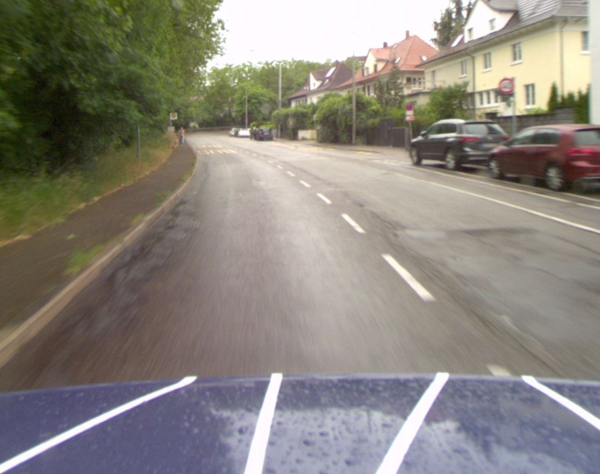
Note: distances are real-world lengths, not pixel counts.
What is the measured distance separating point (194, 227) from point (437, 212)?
14.4 ft

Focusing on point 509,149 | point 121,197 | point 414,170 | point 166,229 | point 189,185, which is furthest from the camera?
point 414,170

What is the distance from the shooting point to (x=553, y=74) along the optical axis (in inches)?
1095

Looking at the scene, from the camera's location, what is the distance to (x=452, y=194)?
37.3 feet

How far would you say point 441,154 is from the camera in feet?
53.6

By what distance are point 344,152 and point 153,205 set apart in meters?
19.6

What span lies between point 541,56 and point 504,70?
3802 millimetres

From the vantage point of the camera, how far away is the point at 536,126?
58.0 ft

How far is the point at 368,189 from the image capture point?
1234 centimetres

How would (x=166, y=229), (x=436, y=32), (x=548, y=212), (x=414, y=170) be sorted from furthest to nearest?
(x=436, y=32) → (x=414, y=170) → (x=548, y=212) → (x=166, y=229)

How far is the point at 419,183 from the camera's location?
13.5m

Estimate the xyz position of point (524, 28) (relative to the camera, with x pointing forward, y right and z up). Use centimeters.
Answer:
(2901, 1398, 1281)

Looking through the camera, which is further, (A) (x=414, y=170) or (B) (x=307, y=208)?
(A) (x=414, y=170)

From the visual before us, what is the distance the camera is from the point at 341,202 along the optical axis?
34.8ft

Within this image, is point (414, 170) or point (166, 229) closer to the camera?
point (166, 229)

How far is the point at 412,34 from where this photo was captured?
54818mm

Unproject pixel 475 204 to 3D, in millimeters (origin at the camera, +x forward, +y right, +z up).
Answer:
(10058, 3501, 684)

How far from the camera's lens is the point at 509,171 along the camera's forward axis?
40.8 feet

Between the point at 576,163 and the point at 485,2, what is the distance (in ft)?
99.4

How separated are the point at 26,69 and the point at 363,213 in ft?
22.7

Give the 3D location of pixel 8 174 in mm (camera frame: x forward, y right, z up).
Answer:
(10347, -6343, 1320)

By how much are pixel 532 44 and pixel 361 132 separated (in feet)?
42.1

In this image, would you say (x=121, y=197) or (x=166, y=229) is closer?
(x=166, y=229)
